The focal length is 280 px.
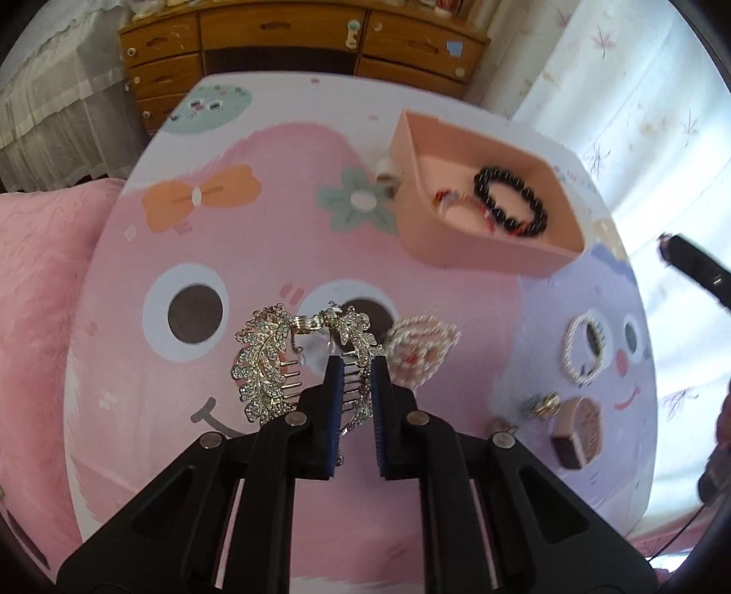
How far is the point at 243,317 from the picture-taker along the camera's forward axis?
0.17 metres

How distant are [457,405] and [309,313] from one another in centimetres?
11.6

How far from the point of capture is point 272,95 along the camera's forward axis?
27.1cm

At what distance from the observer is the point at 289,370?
13.4cm

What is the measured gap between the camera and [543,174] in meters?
0.24

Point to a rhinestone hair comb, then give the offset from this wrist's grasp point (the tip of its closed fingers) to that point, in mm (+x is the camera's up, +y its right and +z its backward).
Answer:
[274,361], offset (-1, -41, 1)

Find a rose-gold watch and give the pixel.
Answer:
(578, 432)

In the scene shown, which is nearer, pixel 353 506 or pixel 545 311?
pixel 353 506

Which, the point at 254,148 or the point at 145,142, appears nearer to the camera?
the point at 254,148

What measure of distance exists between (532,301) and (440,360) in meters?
0.11

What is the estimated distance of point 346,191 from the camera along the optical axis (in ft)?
0.73

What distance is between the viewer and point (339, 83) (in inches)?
11.98

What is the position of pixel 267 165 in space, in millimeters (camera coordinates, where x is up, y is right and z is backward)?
(107, -80, -222)

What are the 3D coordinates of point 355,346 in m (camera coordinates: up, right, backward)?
(-0.028, -0.001, -0.133)

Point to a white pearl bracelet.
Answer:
[585,347]

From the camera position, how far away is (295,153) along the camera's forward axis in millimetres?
233

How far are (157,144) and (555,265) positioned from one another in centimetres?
41.2

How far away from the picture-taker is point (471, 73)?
61.2cm

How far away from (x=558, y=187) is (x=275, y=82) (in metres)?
0.37

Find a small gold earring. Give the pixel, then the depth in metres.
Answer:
[544, 405], 0.173 metres

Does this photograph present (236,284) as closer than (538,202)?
Yes
